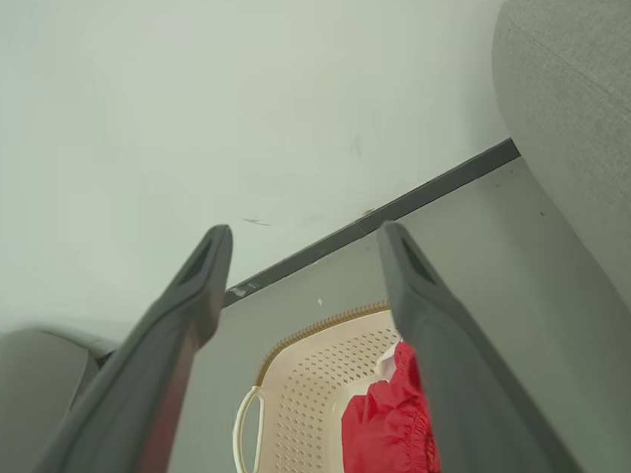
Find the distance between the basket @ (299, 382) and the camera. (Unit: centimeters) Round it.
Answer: 56 centimeters
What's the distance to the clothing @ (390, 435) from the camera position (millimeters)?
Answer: 400 millimeters
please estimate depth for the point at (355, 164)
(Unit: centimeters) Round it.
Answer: 63 centimeters
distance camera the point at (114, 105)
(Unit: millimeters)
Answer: 533 millimeters
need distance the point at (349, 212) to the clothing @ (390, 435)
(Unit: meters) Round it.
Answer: 0.41 meters
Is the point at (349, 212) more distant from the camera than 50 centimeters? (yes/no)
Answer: yes
